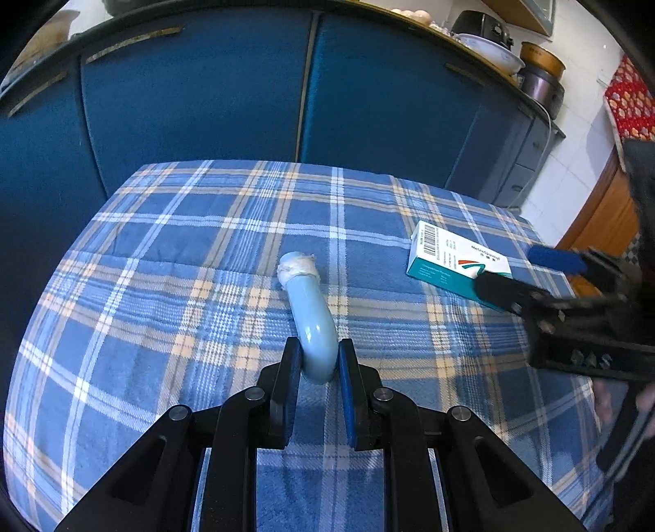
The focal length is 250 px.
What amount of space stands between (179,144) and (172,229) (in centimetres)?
25.8

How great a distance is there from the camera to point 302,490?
0.274 feet

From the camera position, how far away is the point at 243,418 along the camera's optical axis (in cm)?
6.3

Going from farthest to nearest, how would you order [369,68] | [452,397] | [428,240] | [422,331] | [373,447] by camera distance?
[369,68] → [428,240] → [422,331] → [452,397] → [373,447]

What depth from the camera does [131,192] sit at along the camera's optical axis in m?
0.206

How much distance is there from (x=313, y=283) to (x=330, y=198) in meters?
0.121

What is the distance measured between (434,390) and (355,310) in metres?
0.067

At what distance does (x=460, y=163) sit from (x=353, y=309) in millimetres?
691

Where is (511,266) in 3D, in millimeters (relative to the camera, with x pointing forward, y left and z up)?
(202, -190, 13)

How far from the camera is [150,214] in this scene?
0.184 m

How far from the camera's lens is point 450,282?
0.161 meters

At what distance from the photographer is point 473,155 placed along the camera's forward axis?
23.11 inches

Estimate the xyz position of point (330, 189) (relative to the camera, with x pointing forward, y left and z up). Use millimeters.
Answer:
(232, -8, 86)

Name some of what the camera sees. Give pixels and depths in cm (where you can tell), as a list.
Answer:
- blue plaid tablecloth (205,229): 17.7 cm
- curved pale blue tube (309,311): 11.6 cm
- wooden door (606,213)

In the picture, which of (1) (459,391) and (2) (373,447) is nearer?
(2) (373,447)

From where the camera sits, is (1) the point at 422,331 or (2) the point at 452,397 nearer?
(2) the point at 452,397

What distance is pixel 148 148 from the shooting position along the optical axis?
0.296 m

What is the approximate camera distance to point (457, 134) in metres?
0.509
